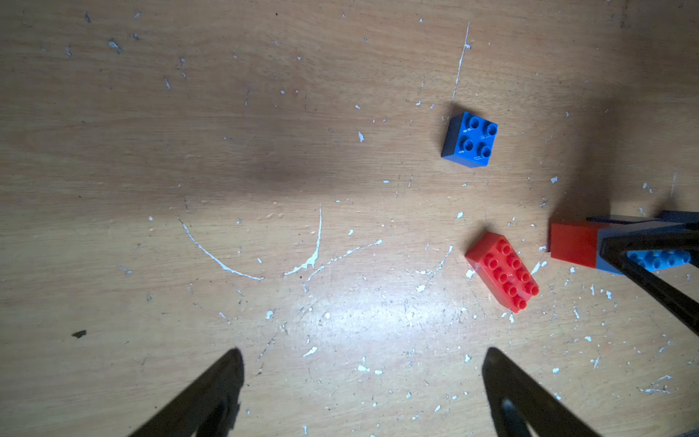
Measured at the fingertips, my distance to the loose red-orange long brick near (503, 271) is 17 centimetres.
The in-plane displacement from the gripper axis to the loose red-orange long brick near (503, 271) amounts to 13 centimetres to the right and 4 centimetres down.
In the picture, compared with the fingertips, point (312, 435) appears lower.
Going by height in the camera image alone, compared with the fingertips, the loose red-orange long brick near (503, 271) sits higher.
